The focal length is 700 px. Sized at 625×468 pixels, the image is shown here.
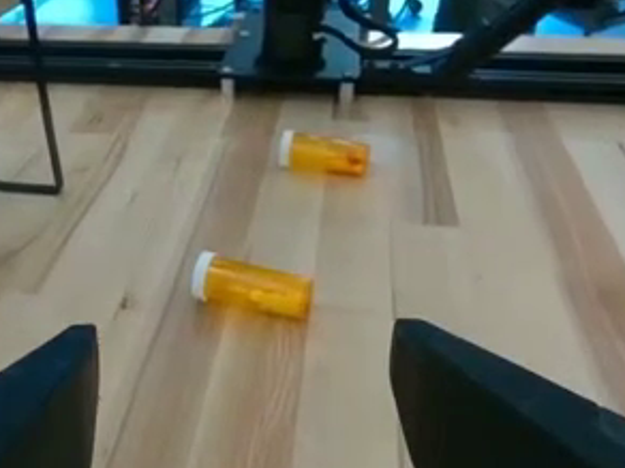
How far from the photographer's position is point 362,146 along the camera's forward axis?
20.43 inches

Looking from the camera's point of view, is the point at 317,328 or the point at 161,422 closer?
the point at 161,422

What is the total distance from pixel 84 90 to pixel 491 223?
15.39 inches

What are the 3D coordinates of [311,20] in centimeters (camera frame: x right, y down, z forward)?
(-0.4, -19.1, 62.8)

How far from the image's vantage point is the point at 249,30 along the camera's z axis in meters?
0.710

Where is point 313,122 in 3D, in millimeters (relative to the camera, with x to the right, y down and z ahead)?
(-2, -94, 594)

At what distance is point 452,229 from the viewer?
464 mm

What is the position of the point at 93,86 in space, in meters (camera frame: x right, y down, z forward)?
(-0.214, -0.144, 0.650)

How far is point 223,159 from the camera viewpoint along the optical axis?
1.739ft

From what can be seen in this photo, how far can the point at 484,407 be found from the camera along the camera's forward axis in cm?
8.5

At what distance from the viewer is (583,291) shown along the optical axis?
0.417 meters

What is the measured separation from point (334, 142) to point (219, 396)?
0.248 meters

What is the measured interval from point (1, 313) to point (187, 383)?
0.119m

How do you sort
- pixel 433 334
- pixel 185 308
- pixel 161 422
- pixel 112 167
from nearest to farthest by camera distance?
pixel 433 334, pixel 161 422, pixel 185 308, pixel 112 167

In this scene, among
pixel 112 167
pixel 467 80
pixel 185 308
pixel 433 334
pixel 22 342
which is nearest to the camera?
pixel 433 334

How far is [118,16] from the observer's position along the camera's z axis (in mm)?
2564

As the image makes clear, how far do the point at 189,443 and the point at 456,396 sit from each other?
23.4 cm

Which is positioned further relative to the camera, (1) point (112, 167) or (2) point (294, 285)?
(1) point (112, 167)

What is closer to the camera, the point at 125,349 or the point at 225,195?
the point at 125,349

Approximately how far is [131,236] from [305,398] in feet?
0.558

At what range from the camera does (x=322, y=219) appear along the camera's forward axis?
1.526 feet

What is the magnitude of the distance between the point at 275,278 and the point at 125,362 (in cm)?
9.1

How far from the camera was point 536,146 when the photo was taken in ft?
1.883
